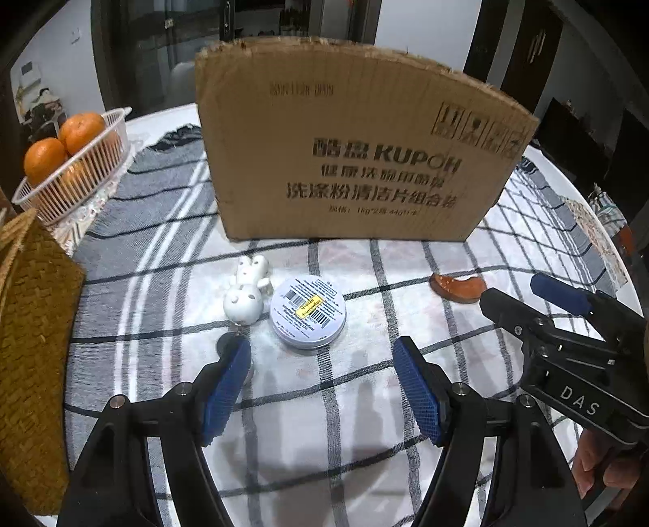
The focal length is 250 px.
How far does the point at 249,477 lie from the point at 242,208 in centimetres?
17.9

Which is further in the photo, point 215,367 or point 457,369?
point 457,369

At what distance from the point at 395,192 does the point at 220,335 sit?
15.7cm

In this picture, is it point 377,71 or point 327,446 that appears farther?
point 327,446

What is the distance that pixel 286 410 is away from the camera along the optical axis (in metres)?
0.14

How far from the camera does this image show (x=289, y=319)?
149mm

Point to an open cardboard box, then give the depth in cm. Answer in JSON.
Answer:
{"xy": [357, 149], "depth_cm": 13.4}

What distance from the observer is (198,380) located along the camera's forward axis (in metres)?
0.08

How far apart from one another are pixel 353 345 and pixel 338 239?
9.2 cm

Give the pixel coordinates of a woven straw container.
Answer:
[32,357]

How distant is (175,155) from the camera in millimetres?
273

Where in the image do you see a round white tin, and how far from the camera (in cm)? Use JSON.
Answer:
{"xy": [308, 312], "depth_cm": 15.3}

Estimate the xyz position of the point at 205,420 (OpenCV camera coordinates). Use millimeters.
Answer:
(-37, 46, 63)

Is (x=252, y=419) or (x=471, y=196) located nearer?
(x=252, y=419)

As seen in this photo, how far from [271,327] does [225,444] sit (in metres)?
0.09

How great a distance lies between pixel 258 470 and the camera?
0.11 m

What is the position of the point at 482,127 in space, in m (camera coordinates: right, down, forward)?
(0.103, -0.095, 0.114)

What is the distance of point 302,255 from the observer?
7.80 inches

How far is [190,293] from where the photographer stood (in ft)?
0.56

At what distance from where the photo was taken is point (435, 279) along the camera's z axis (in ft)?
0.61
